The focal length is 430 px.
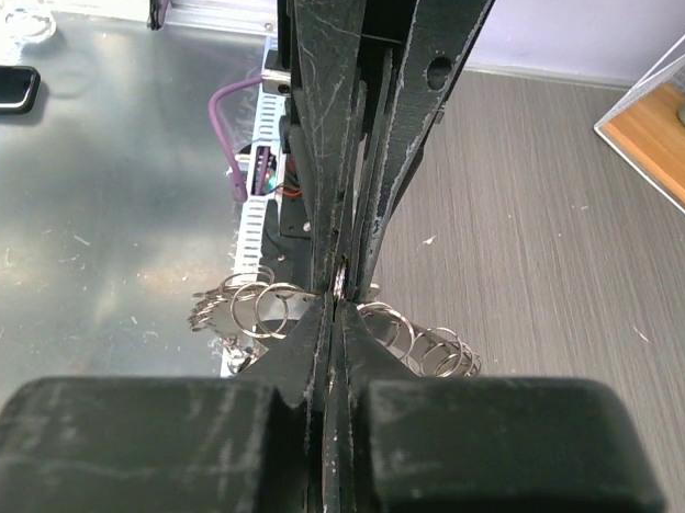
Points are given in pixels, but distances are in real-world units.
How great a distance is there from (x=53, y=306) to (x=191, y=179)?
21.5cm

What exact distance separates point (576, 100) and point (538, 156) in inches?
5.92

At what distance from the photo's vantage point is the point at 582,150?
2.139 ft

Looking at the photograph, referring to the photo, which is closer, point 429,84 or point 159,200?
point 429,84

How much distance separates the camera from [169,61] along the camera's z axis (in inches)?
24.65

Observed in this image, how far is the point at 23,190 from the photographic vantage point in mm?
516

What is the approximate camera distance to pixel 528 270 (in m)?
0.556

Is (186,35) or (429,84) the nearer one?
(429,84)

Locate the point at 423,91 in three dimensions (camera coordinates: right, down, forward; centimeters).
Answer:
(2.4, -4.9, 12.9)

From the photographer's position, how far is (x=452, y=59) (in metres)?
0.124

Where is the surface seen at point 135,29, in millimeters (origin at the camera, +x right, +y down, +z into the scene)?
(-314, -345, 645)

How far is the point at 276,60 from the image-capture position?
0.588 feet

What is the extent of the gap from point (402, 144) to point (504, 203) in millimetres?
506

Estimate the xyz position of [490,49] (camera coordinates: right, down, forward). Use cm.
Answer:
(24.9, -35.0, 72.3)

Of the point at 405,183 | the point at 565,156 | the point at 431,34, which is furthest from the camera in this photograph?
the point at 565,156

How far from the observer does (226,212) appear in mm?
538

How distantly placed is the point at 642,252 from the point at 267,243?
51.0cm

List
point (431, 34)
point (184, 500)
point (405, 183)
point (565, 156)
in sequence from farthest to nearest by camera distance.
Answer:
point (565, 156)
point (405, 183)
point (431, 34)
point (184, 500)

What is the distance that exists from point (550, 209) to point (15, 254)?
26.61 inches

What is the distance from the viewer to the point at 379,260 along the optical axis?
538 mm

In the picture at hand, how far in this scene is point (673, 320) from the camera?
55.1 cm

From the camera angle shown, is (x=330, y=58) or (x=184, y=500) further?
(x=330, y=58)

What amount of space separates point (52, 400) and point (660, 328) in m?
0.672
